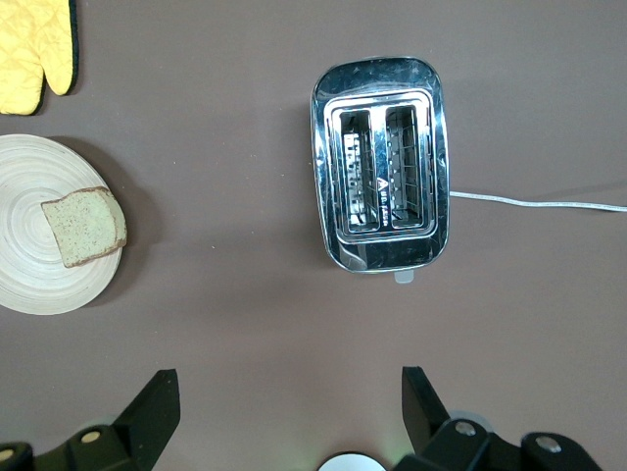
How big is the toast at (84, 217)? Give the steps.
True size ≈ 11.3 cm
Opposite edges: (74, 191), (100, 257)
Size in the image = √((100 - 74)² + (257 - 191)²) = 71 px
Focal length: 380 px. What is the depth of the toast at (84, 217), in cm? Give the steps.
Depth = focal length × true size / size in the image = 380 × 11.3 / 71 = 60.5 cm
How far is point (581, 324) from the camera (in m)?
0.65
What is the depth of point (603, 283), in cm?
63.1
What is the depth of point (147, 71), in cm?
60.9
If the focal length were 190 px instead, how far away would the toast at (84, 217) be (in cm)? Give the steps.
Depth = focal length × true size / size in the image = 190 × 11.3 / 71 = 30.2 cm
